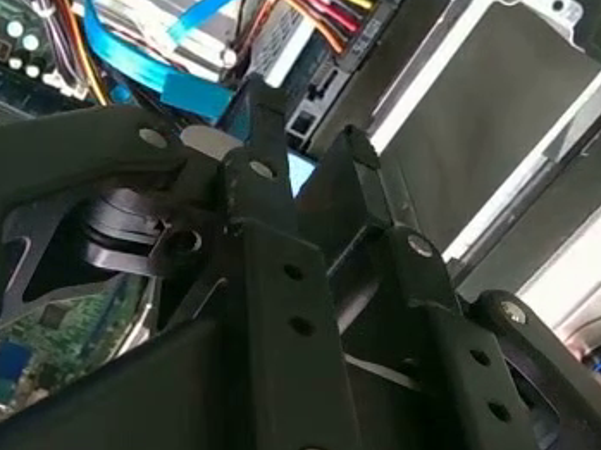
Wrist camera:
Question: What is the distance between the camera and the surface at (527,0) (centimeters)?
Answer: Close to 19.4 cm.

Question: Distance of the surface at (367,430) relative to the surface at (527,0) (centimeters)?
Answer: roughly 15.2 cm

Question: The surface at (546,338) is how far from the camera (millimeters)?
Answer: Roughly 118 mm.

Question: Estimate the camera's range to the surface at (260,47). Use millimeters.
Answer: Estimated at 254 mm.

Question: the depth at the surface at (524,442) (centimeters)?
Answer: Around 8.3 cm.

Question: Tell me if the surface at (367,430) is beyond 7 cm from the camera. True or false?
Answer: true

